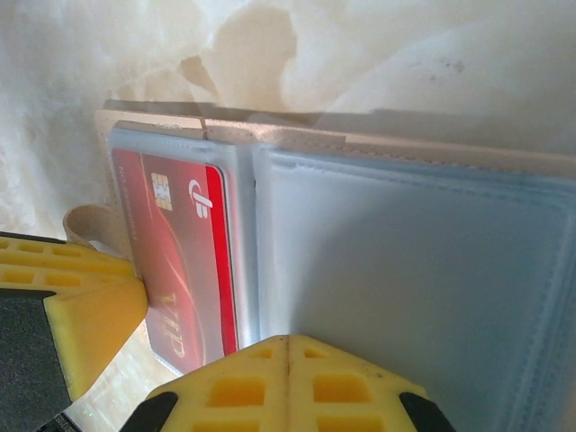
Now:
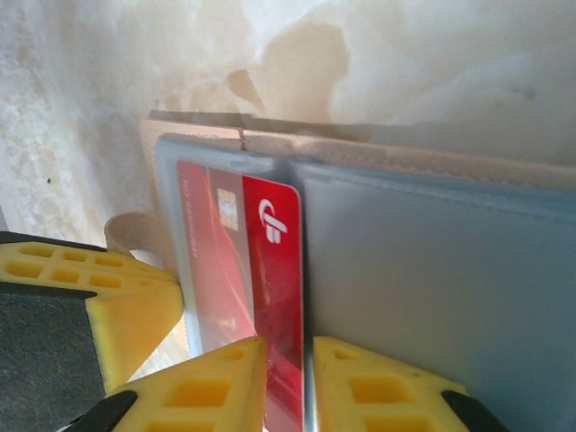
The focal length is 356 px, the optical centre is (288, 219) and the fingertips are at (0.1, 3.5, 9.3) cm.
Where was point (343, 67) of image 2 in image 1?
[292, 49]
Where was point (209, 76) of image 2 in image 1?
[161, 64]
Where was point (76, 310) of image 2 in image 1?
[33, 310]
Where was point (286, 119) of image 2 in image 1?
[242, 105]
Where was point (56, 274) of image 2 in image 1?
[7, 275]
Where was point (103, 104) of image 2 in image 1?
[52, 98]
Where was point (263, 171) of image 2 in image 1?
[225, 159]
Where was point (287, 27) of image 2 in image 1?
[236, 12]
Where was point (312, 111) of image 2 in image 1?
[265, 94]
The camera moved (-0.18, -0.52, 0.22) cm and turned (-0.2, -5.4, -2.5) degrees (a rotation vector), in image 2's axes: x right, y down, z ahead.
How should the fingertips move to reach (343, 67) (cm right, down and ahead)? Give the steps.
In image 1: (292, 49)
Lens distortion: small
With the camera's turn undone = (292, 49) rotated by (0.2, 5.4, 2.5) degrees = (333, 47)
Disparity in y = 47 - 67 = -20 px
Pixels from centre = 47 - 219 = -172 px
Depth = (focal length * move down - pixels from centre * move ahead) / disparity = (356 * (-0.52) - (-172) * 0.22) / (-20) = (-185.12 - (-37.84)) / (-20) = -147.28 / (-20) = 7.4 cm
Right of the camera = (x - centre x) * depth / focal length = (343 - 288) * 7.4 / 356 = 1.1 cm
Down from the camera = (y - centre y) * depth / focal length = (67 - 219) * 7.4 / 356 = -3.2 cm
From the fingertips = (right, down, depth) - fingertips = (1.1, -3.2, 7.4) - (0.1, 3.5, 9.3) = (1.0, -6.7, -1.9) cm
Between the fingers? no
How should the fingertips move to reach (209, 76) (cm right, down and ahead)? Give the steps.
In image 1: (161, 64)
Lens distortion: small
With the camera's turn undone = (161, 64) rotated by (0.2, 5.4, 2.5) degrees = (204, 62)
Disparity in y = 62 - 76 = -14 px
Pixels from centre = 62 - 219 = -157 px
Depth = (focal length * move down - pixels from centre * move ahead) / disparity = (356 * (-0.52) - (-157) * 0.22) / (-14) = (-185.12 - (-34.54)) / (-14) = -150.58 / (-14) = 10.8 cm
Right of the camera = (x - centre x) * depth / focal length = (209 - 288) * 10.8 / 356 = -2.4 cm
Down from the camera = (y - centre y) * depth / focal length = (76 - 219) * 10.8 / 356 = -4.3 cm
From the fingertips = (right, down, depth) - fingertips = (-2.4, -4.3, 10.8) - (0.1, 3.5, 9.3) = (-2.5, -7.8, 1.5) cm
Between the fingers? no
